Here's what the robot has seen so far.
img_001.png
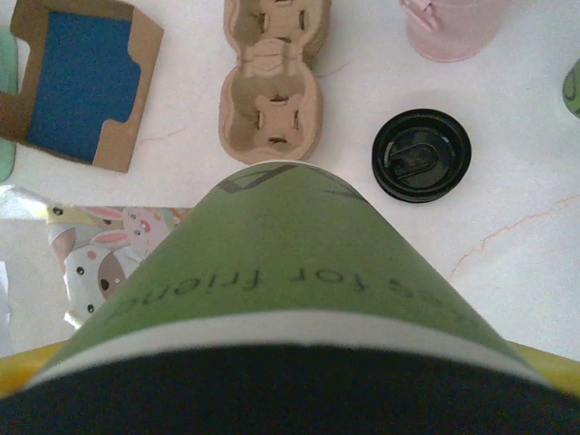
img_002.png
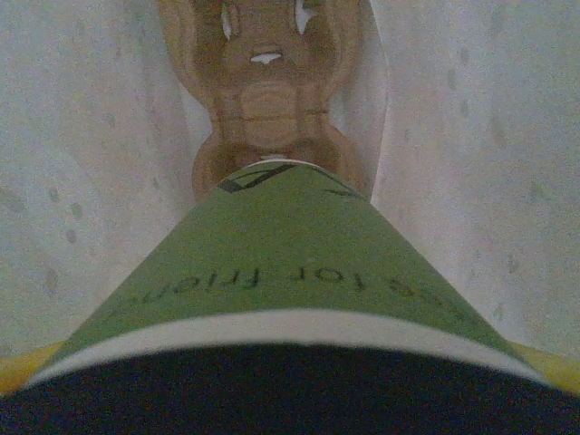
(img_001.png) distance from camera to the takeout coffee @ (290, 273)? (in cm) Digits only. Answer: 5.9
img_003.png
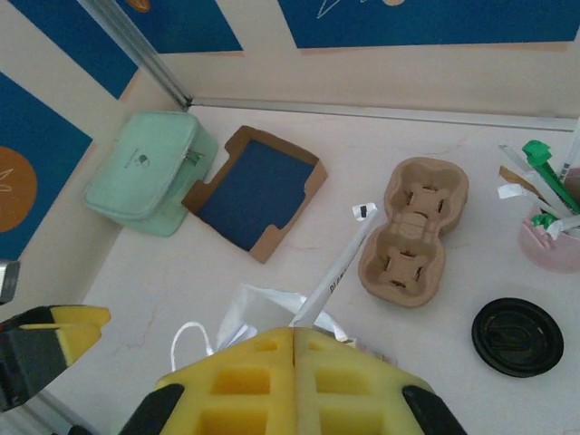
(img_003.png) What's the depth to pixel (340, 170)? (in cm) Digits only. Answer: 66.3
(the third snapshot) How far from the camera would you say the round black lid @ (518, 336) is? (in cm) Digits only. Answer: 43.0
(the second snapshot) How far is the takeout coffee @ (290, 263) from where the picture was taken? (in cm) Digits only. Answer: 6.1
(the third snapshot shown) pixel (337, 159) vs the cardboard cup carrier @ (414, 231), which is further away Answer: pixel (337, 159)
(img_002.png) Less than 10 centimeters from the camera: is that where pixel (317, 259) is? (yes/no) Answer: yes
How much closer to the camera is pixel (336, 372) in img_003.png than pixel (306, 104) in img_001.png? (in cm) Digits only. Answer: 27.4
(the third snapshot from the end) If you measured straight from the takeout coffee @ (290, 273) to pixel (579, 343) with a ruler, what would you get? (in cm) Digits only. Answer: 40.5
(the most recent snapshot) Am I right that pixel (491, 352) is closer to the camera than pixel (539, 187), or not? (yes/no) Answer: no
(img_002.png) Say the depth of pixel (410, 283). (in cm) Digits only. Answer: 6.4
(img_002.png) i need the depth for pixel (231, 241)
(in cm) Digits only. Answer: 7.0
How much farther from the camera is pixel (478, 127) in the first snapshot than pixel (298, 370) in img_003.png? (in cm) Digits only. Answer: 29.5
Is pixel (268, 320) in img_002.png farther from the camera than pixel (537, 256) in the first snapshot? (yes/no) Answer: no
